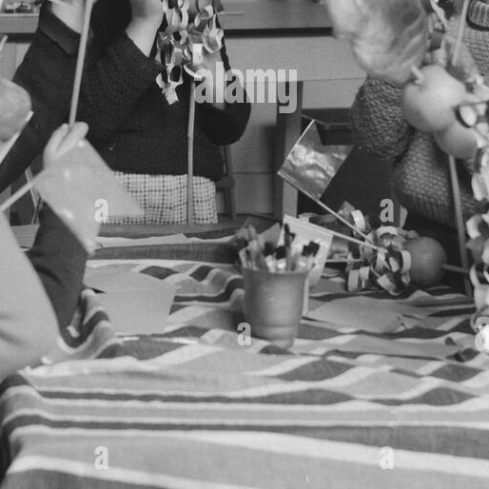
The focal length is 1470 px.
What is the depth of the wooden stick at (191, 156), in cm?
203.5
